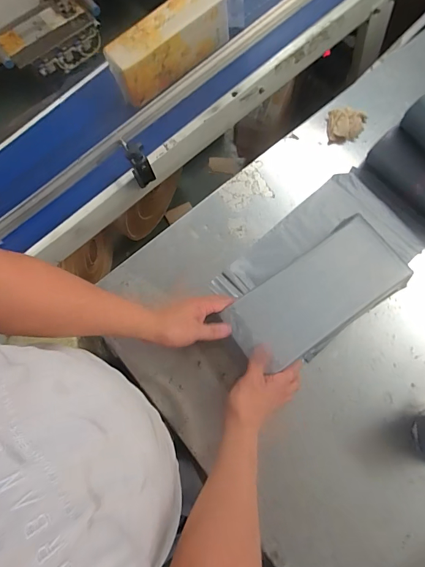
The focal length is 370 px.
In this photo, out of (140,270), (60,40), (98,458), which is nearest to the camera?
(98,458)

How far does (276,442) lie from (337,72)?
5.215 feet

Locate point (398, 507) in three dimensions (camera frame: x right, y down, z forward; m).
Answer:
(0.297, 0.358, 0.592)

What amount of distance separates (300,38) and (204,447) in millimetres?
1034

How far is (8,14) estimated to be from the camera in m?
1.754

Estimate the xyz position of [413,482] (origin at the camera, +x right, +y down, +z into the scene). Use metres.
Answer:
(0.326, 0.324, 0.602)

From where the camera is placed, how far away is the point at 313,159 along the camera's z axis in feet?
2.525

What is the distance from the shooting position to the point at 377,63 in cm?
87.4

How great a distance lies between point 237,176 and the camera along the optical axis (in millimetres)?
766

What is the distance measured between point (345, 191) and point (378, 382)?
0.373m

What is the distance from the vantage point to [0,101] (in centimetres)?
182.8

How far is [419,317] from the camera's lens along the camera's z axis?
689mm

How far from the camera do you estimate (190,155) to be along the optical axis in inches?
39.95

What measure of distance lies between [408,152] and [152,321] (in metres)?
0.564

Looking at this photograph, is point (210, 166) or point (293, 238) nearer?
point (293, 238)

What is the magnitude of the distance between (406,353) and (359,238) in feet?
0.756

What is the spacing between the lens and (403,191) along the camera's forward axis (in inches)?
27.82

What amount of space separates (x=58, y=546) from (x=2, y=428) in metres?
0.081

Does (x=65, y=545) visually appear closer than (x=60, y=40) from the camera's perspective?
Yes

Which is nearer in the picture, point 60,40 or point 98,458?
point 98,458

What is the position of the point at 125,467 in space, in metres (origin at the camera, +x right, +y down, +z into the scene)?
(-0.076, 0.158, 0.314)

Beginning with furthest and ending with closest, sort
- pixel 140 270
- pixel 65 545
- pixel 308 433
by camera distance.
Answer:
pixel 140 270
pixel 308 433
pixel 65 545

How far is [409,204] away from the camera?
2.354 ft
